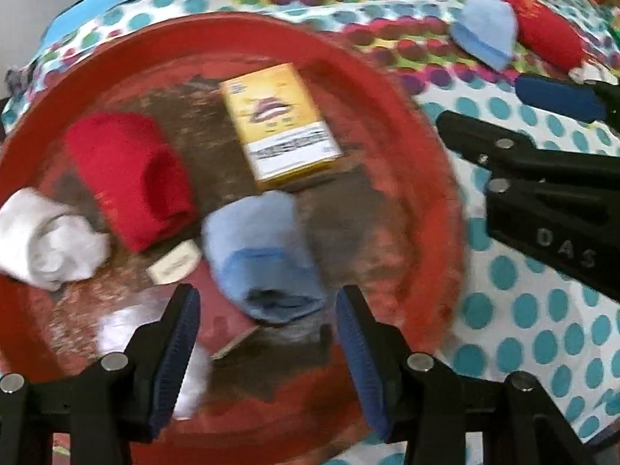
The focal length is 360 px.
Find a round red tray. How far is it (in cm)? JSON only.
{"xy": [426, 167], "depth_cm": 20.7}
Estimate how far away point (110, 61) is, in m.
0.261
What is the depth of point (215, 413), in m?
0.175
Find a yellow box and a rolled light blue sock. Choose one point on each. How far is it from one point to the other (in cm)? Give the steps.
Yellow box: pixel (279, 128), depth ~ 21.6 cm
Rolled light blue sock: pixel (262, 260), depth ~ 16.3 cm
Gap in the image plane ~ 7.1 cm
Depth gap = 21.6 - 16.3 = 5.3 cm
Straight-line distance = sqrt(gap in the image plane**2 + depth gap**2) = sqrt(7.1**2 + 5.3**2) = 8.9 cm
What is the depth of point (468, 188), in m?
0.225
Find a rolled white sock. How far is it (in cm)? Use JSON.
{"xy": [39, 243], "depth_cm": 18.1}
